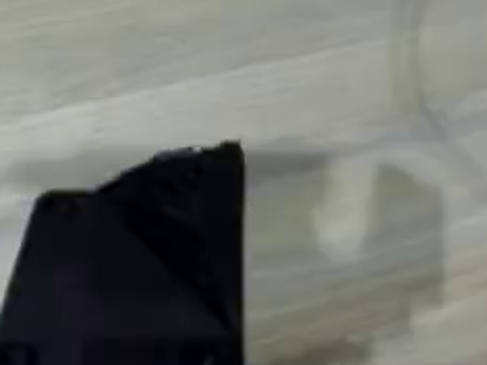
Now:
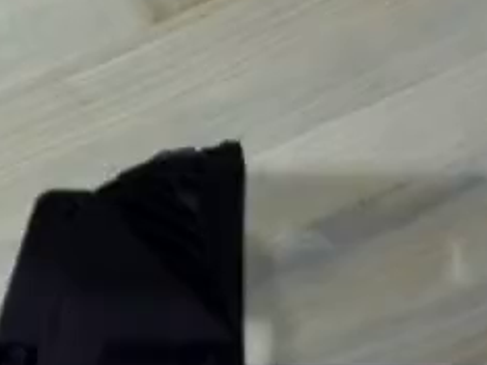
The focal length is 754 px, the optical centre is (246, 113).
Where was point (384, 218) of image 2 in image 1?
[300, 161]
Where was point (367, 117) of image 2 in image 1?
[303, 66]
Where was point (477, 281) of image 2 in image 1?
[371, 231]
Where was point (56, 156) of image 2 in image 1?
out of view
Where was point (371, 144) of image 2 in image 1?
[302, 91]
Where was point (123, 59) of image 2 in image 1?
out of view
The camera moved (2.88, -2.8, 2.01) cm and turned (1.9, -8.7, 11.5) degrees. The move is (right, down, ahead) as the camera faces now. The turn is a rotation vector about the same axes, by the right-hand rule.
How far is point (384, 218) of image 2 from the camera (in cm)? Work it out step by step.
In image 1: (300, 161)
Lens distortion: small
Corrected for the turn = (300, 161) rotated by (-1.9, 8.7, -11.5) degrees = (428, 164)
Disparity in y = 164 − 218 = -54 px
Pixels from centre = 164 − 113 = 51 px
Depth = (focal length × move down − pixels from centre × move ahead) / disparity = (754 × (-2.8) − 51 × 2.01) / (-54) = (-2111.2 − 102.51) / (-54) = -2213.71 / (-54) = 41.0 cm
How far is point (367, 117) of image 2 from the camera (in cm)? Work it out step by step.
In image 1: (303, 66)
Lens distortion: small
Corrected for the turn = (303, 66) rotated by (-1.9, 8.7, -11.5) degrees = (411, 68)
Disparity in y = 68 − 117 = -49 px
Pixels from centre = 68 − 113 = -45 px
Depth = (focal length × move down − pixels from centre × move ahead) / disparity = (754 × (-2.8) − (-45) × 2.01) / (-49) = (-2111.2 − (-90.45)) / (-49) = -2020.75 / (-49) = 41.2 cm
